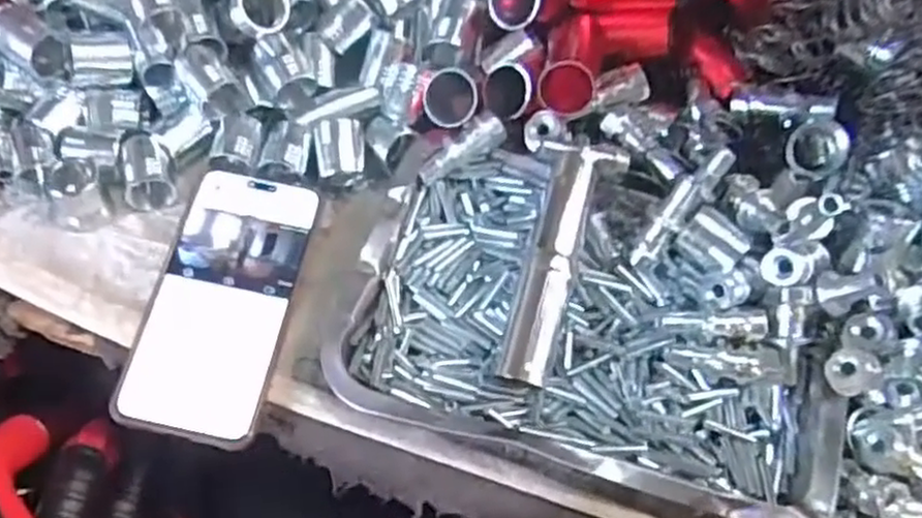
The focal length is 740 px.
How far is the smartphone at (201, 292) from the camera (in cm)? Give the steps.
Edges: (254, 176), (178, 437)
Real span across the line of sight: about 14.9 cm
Span in the image = sqrt((254 - 178)^2 + (437 - 176)^2) = 272 px
Distance = focal length * real span / span in the image = 740 * 14.9 / 272 = 40.5 cm
